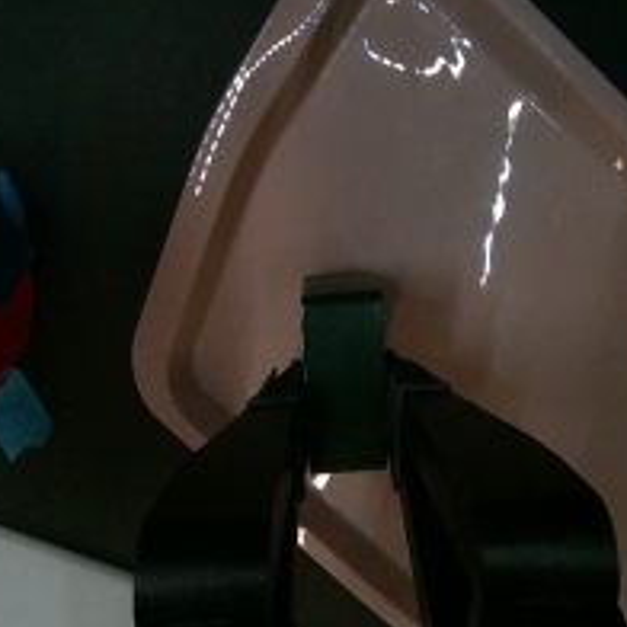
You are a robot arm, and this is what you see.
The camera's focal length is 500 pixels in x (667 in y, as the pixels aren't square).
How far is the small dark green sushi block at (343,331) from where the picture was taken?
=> 12.0 cm
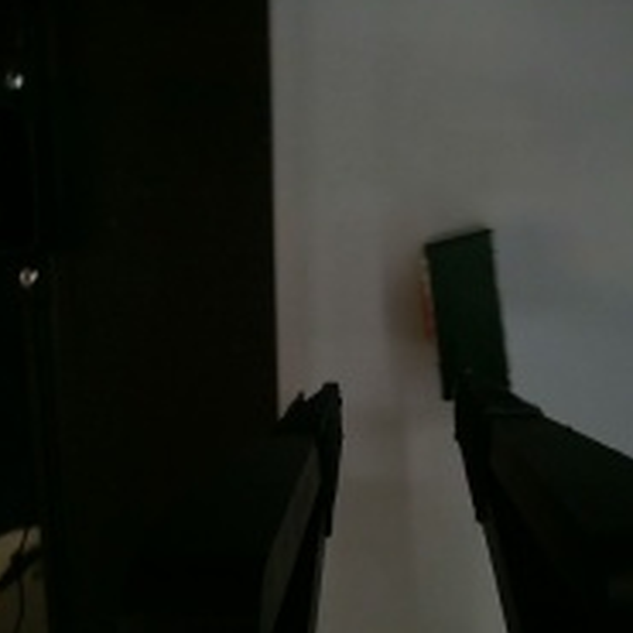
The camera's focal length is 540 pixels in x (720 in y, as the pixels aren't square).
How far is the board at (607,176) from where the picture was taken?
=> 16.9 cm
